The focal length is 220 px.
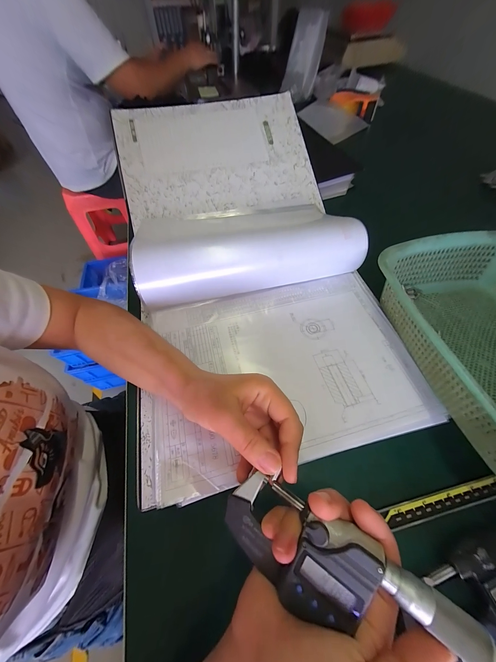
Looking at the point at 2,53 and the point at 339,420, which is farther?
the point at 2,53

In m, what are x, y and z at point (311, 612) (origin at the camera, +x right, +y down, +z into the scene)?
(0.036, 0.158, 0.126)

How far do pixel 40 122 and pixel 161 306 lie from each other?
0.918 m

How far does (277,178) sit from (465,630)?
53.3 cm

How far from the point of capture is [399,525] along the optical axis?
196mm

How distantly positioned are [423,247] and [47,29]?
94.7cm

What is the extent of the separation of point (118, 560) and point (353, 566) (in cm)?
28.2

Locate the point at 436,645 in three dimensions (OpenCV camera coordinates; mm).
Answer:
(95, 158, 112)

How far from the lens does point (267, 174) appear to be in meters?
0.415

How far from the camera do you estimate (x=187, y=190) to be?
0.391 meters

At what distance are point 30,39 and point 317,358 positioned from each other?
1007mm

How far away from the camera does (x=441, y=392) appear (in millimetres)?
233

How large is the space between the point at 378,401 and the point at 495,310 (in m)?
0.233

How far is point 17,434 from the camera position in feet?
0.605

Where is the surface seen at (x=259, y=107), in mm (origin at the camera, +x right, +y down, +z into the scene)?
(21, -416, 416)

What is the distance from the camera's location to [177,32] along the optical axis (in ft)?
4.742

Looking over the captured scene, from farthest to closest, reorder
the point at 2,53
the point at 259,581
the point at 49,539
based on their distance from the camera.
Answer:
the point at 2,53
the point at 49,539
the point at 259,581

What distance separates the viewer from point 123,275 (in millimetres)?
828

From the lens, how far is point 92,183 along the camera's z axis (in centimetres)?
85.2

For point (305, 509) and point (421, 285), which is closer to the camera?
point (305, 509)

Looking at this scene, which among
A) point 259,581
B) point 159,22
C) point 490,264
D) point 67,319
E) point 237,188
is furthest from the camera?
point 159,22

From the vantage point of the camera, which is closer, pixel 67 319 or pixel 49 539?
pixel 49 539

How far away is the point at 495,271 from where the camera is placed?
0.312 m
